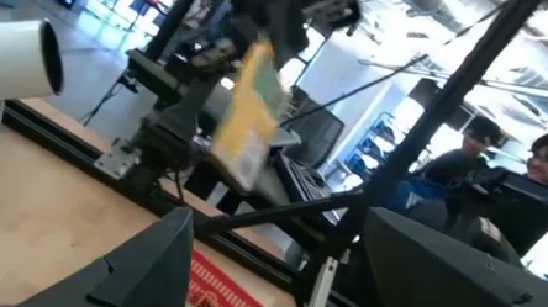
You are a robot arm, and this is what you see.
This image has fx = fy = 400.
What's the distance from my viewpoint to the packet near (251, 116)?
Approximately 12.1 inches.

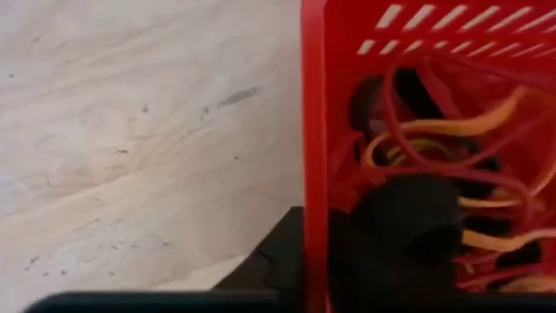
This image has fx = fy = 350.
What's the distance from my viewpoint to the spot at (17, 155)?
Approximately 5.4 inches.

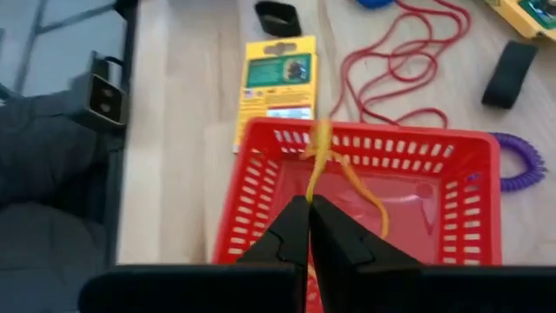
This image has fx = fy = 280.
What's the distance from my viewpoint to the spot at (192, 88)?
Approximately 11.7 inches.

